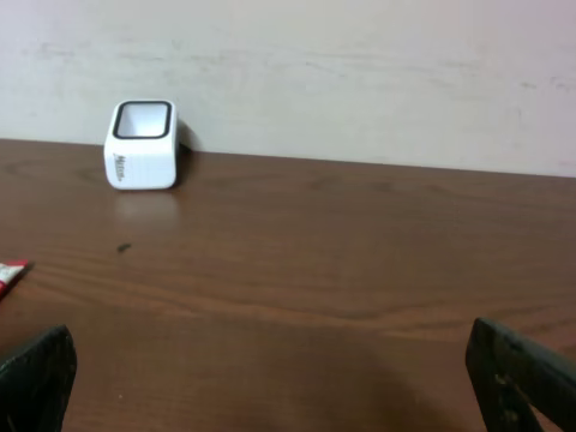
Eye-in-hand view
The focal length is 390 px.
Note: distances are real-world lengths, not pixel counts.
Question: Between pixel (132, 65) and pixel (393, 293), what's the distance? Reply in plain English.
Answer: In the real scene, pixel (132, 65) and pixel (393, 293) are separated by 47.5 centimeters, point to point.

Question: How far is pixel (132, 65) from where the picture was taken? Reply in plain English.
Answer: Measured from the camera, pixel (132, 65) is 55.3 centimeters away.

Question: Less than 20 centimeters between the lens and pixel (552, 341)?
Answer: no

